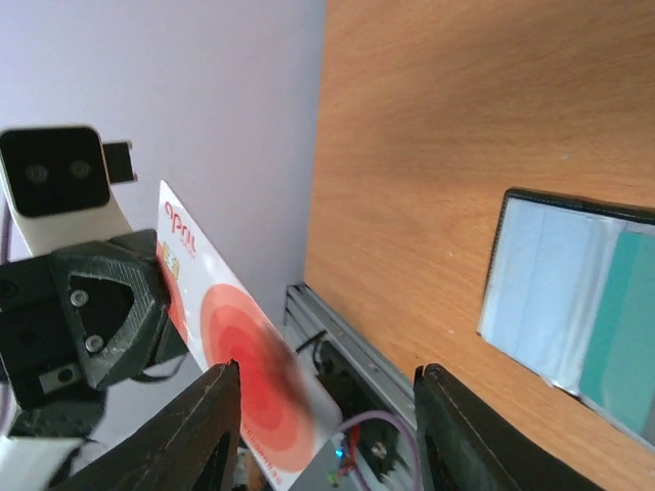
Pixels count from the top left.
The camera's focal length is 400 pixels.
<question>Counting the pale credit card seen at column 290, row 414 and the teal credit card seen at column 617, row 381, how many lie further left in the image than the teal credit card seen at column 617, row 381: none or one?</question>
<answer>One.</answer>
<question>Could the gripper sweep through the whole right half of the photo and hit the card holder seen at column 569, row 291?</question>
<answer>Yes.</answer>
<question>Which sits closer to the frame's left border: the teal credit card seen at column 617, row 381 or the pale credit card seen at column 290, row 414?</question>
<answer>The pale credit card.</answer>
<question>Is `depth(the teal credit card seen at column 617, row 381) - depth(the pale credit card seen at column 290, row 414)` positive or negative?</question>
<answer>Positive.</answer>
<question>Is a right pan the correct fix for the card holder seen at column 569, row 291 being off-centre?</question>
<answer>Yes.</answer>
